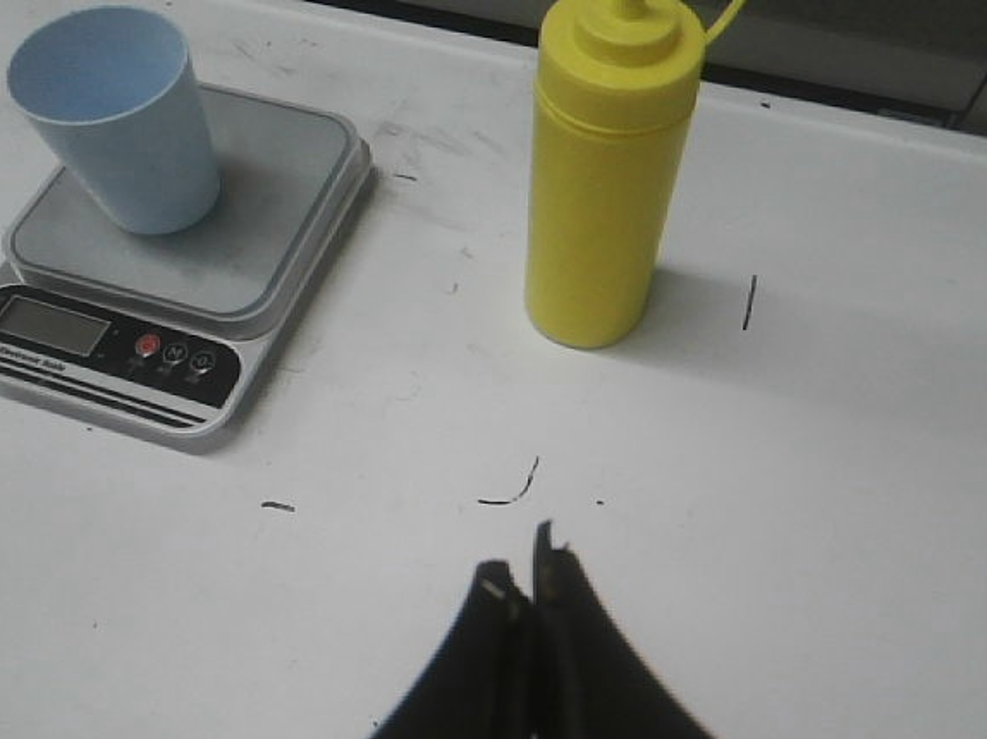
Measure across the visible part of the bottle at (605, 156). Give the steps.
True span ≈ 6.2 cm
Endpoints: (534, 133), (676, 180)
Span in the image = √((676 − 534)² + (180 − 133)²) = 150 px
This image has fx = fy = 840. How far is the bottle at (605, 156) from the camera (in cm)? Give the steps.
Distance from the camera = focal length × true span / span in the image = 840 × 6.2 / 150 = 34.7 cm
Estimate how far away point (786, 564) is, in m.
0.384
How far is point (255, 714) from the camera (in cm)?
34.7
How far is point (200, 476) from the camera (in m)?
0.398
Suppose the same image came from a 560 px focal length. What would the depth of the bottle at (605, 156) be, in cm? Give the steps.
Distance from the camera = focal length × true span / span in the image = 560 × 6.2 / 150 = 23.1 cm
